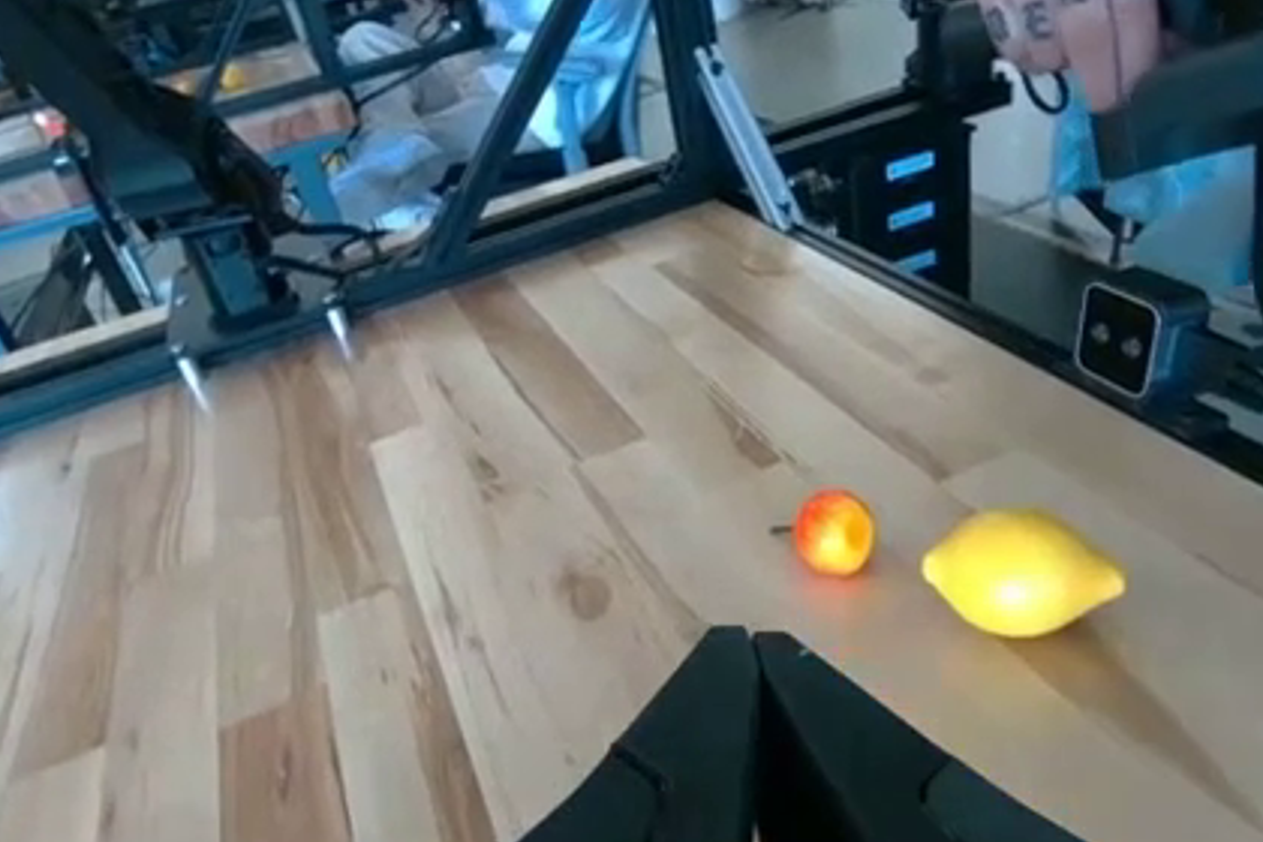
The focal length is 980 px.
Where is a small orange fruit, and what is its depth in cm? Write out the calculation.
Pixel: (837, 518)
Opposite edges: (834, 491), (834, 575)
Apparent span = 575 - 491 = 84 px
Physical span ~ 3.2 cm
Distance = focal length * physical span / apparent span = 980 * 3.2 / 84 = 37.3 cm
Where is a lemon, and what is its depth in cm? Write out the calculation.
Pixel: (1017, 572)
Opposite edges: (969, 521), (1069, 621)
Apparent span = sqrt((1069 - 969)**2 + (621 - 521)**2) = 141 px
Physical span ~ 4.6 cm
Distance = focal length * physical span / apparent span = 980 * 4.6 / 141 = 32.0 cm
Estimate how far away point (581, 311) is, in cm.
65.3
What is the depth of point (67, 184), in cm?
160.3
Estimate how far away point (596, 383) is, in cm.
56.1
